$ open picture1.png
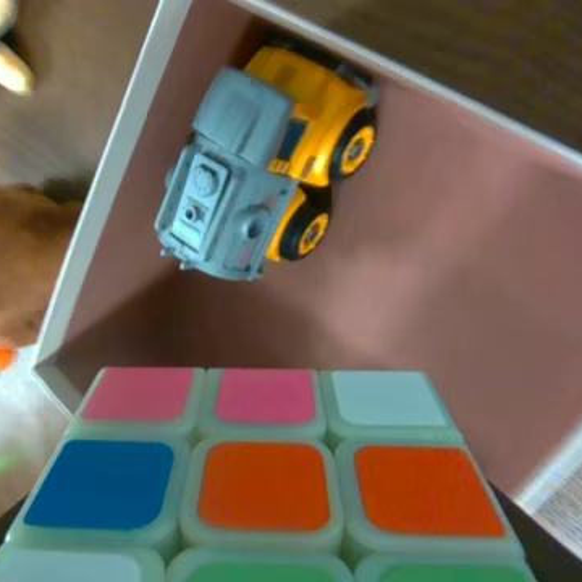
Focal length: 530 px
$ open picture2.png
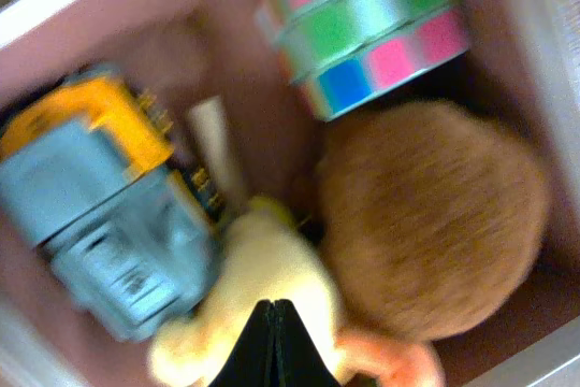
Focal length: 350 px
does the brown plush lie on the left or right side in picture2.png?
right
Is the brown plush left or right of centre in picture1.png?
left
